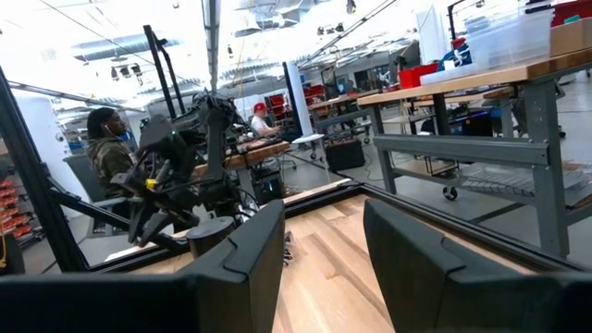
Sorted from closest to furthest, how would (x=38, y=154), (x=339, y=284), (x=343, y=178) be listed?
1. (x=339, y=284)
2. (x=38, y=154)
3. (x=343, y=178)

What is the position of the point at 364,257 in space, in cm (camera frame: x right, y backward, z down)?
(11.8, -50.1, 15.8)

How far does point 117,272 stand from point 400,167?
1867 mm

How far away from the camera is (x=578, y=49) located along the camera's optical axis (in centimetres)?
106.6

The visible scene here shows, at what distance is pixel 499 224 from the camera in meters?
1.887

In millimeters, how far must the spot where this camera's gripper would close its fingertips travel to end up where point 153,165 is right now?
520

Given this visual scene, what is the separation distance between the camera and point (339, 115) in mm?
5112

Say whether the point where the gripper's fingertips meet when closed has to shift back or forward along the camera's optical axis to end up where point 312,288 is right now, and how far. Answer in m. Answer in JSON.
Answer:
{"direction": "forward", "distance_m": 0.347}

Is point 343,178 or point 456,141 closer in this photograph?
point 456,141

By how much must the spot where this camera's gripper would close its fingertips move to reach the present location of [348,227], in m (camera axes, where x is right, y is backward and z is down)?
(0.103, -0.524, 0.116)

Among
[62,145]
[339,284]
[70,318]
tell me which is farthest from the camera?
[62,145]

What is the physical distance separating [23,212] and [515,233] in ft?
20.207

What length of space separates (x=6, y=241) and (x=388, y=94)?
4204 mm

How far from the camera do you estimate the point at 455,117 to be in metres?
3.092

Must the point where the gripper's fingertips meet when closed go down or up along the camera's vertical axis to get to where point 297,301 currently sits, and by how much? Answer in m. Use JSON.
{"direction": "down", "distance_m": 0.182}

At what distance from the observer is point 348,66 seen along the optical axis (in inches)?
215.80

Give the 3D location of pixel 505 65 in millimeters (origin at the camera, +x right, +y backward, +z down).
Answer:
(814, -1141, -380)

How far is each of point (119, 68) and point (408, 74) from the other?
198.76 inches

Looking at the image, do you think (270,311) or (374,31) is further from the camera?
(374,31)

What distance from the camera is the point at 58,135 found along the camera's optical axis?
504.6cm

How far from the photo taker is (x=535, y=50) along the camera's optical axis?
3.525 feet

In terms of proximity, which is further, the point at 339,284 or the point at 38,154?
the point at 38,154

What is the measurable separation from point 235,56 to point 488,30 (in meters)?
4.643

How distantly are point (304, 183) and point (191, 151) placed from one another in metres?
3.228

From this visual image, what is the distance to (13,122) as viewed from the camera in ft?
2.026

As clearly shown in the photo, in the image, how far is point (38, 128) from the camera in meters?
4.832

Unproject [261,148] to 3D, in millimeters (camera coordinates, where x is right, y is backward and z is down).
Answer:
(-253, -2254, -115)
